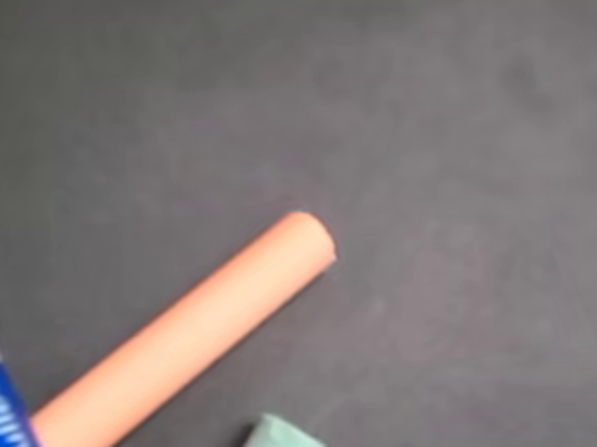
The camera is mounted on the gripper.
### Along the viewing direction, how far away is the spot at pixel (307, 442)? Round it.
9cm, roughly.

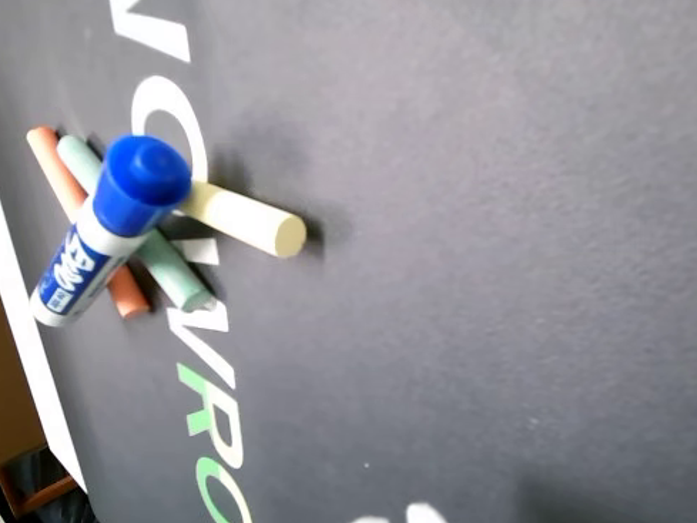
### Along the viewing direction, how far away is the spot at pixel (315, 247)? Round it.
11cm, roughly.

